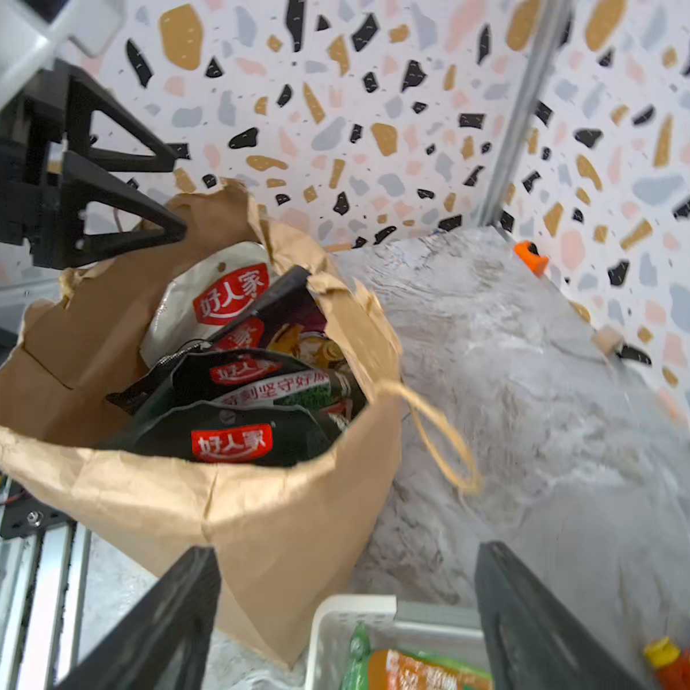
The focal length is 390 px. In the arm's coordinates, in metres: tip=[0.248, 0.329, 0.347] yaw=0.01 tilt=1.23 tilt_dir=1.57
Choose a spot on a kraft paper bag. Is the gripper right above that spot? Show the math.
Kraft paper bag: pixel (285, 523)
Where the gripper would land: (331, 688)
Error right in the picture ≈ -0.027 m
Error up in the picture ≈ 0.034 m
Picture right, in the arm's axes = (cos(yaw), sin(yaw)) = (cos(0.01), sin(0.01)) = (1.000, 0.010)
Picture up, in the arm's axes = (-sin(yaw), cos(yaw)) = (-0.010, 1.000)
Move = error right × picture right + error up × picture up = -0.027 × (1.000, 0.010) + 0.034 × (-0.010, 1.000) = (-0.027, 0.034) m
Goal = tip + move = (0.248, 0.329) + (-0.027, 0.034) = (0.221, 0.363) m
Distance to move = √((-0.027)² + 0.034²) = 0.043 m
Lined up (within 0.02 m)? 0.043 ≥ 0.02, so no
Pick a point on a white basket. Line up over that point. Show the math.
White basket: pixel (411, 626)
Where the gripper would land: (331, 688)
Error right in the picture ≈ 0.060 m
Error up in the picture ≈ 0.031 m
Picture right, in the arm's axes = (cos(yaw), sin(yaw)) = (cos(0.01), sin(0.01)) = (1.000, 0.010)
Picture up, in the arm's axes = (-sin(yaw), cos(yaw)) = (-0.010, 1.000)
Move = error right × picture right + error up × picture up = 0.060 × (1.000, 0.010) + 0.031 × (-0.010, 1.000) = (0.060, 0.032) m
Goal = tip + move = (0.248, 0.329) + (0.060, 0.032) = (0.308, 0.361) m
Distance to move = √(0.060² + 0.032²) = 0.068 m
Lined up already (within 0.02 m)? 0.068 ≥ 0.02, so no
